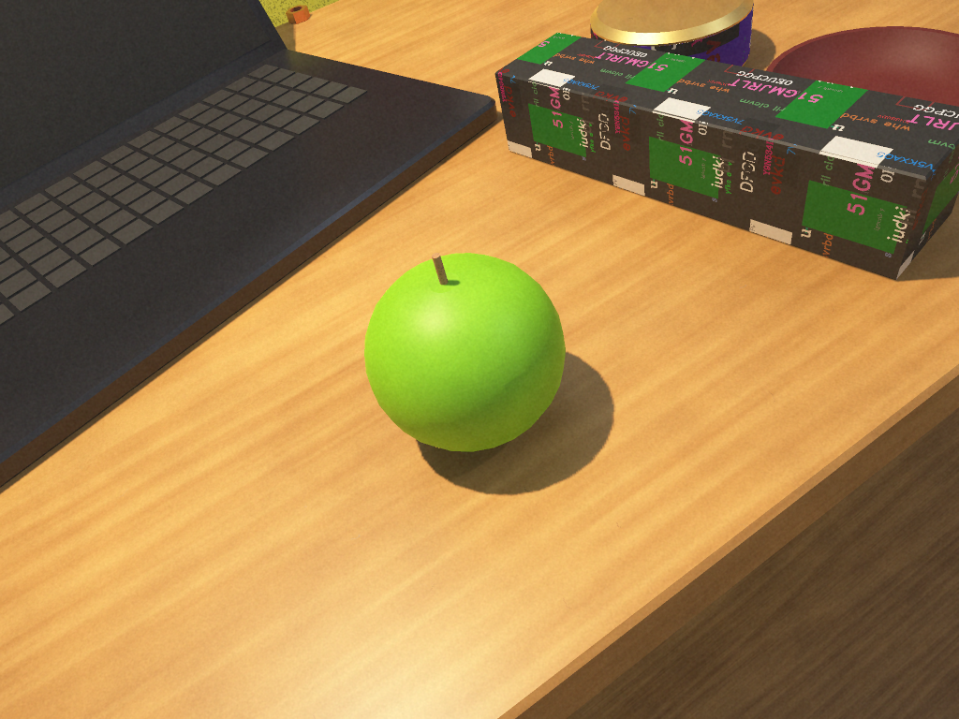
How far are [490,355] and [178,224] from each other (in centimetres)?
23.6

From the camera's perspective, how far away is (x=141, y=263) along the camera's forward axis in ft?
1.110

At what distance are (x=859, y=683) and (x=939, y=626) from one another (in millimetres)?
134

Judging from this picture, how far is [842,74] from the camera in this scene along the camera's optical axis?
34.4cm

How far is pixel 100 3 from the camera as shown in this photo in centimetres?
43.0

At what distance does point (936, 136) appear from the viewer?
23.5cm

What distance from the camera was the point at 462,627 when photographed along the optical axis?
7.67 inches

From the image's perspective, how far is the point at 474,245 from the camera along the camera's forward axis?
31.6 cm

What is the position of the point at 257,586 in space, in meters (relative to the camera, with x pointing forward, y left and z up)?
(0.217, 0.069, -0.071)

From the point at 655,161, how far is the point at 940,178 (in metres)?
0.105

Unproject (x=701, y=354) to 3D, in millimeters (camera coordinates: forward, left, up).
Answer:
(246, -79, 2)

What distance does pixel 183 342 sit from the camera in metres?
0.300

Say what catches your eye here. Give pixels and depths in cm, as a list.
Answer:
- laptop [174, 186]: 38.5 cm
- nut [298, 14]: 56.6 cm

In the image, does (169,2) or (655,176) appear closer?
(655,176)

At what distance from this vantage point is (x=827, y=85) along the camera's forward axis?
0.269 meters

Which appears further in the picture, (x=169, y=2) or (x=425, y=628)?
(x=169, y=2)

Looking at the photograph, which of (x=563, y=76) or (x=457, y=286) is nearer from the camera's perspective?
(x=457, y=286)

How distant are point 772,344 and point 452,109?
0.228 m
